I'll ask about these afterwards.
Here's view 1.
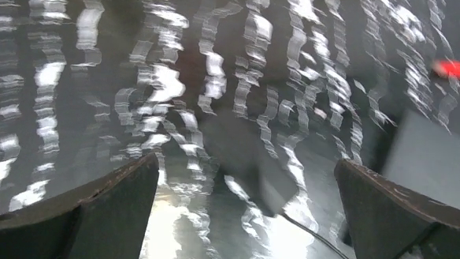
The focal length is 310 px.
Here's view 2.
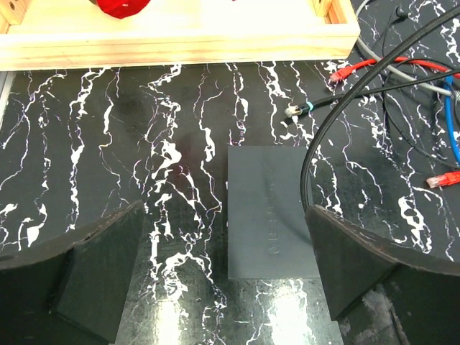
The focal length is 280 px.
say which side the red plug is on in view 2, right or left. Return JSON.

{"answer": "right"}

